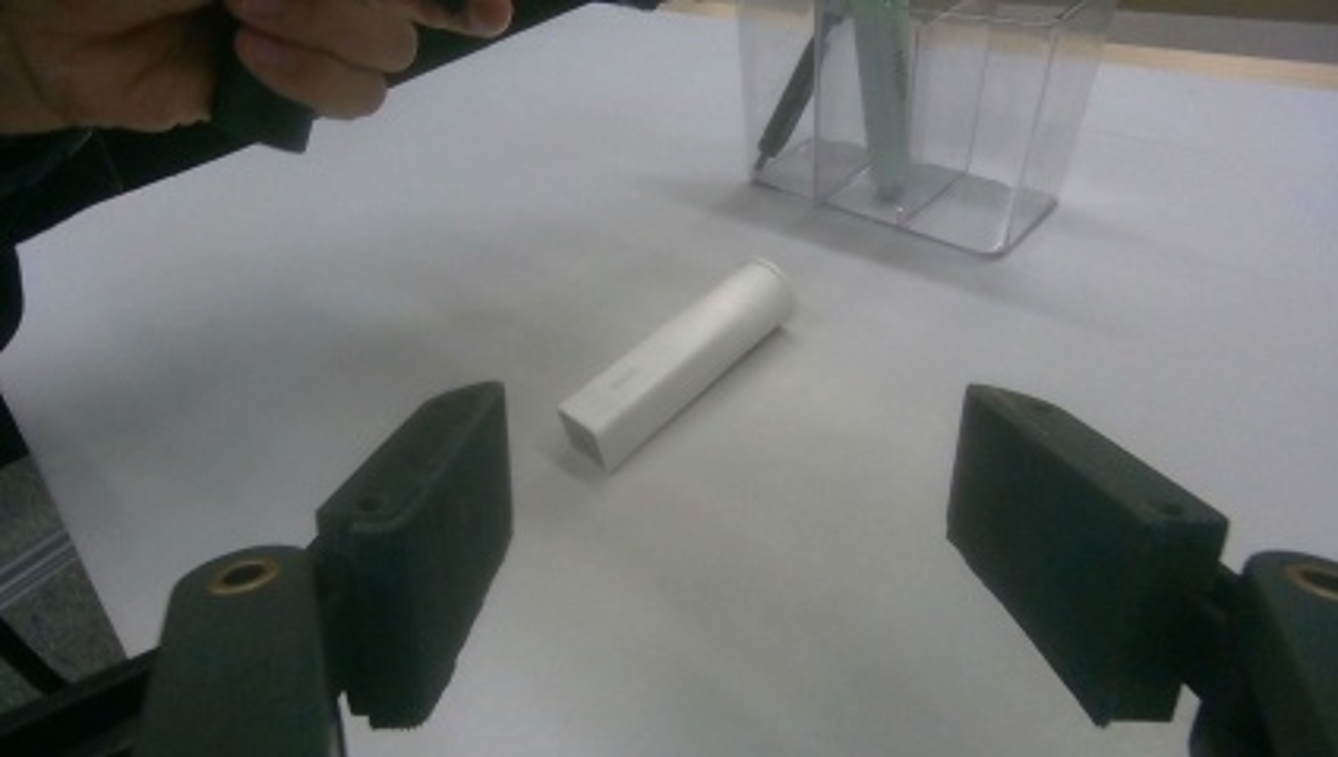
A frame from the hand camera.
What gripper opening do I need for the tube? Something like 1.0 inches.
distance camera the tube That's 8.4 inches.
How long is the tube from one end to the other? I'd say 3.6 inches.
